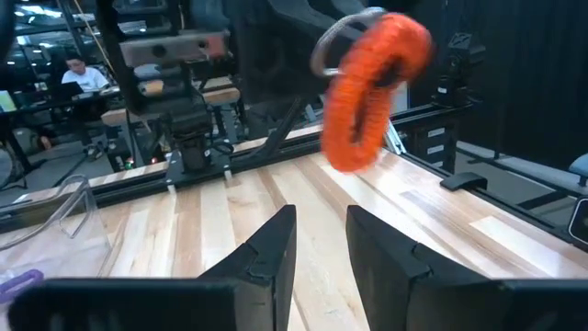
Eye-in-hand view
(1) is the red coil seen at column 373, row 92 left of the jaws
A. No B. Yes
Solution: A
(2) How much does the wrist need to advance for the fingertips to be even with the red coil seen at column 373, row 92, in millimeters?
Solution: 9 millimeters.
